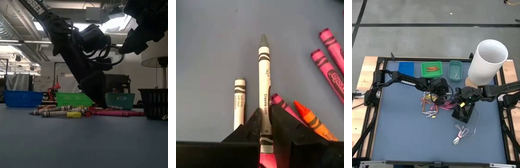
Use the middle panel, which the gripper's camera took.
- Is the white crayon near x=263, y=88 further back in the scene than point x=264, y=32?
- No.
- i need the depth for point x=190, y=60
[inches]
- Around 5.2 in.
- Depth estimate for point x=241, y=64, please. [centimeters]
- Around 13.1 cm.
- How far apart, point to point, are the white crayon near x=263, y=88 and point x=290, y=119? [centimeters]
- Around 3.7 cm.
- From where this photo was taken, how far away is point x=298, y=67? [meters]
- Around 0.129 m.
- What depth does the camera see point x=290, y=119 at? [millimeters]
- Around 79 mm.
